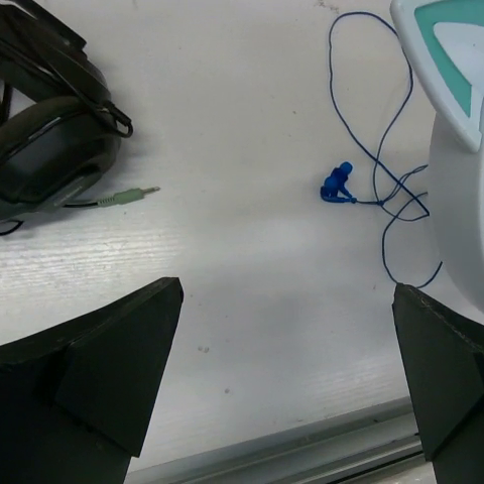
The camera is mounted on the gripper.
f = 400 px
> Which direction, left or right, do you sweep the ear cup at pixel [14, 133] to get it closer to the gripper, as the camera sees it?
right
> If you ran np.fliplr on the photo, which side would the ear cup at pixel [14, 133] appear on, left or right?
right
> Suppose a toy car drives from the headphones at pixel [43, 155] straight to the photo's right side. Does it have to cross the middle of the photo?
yes
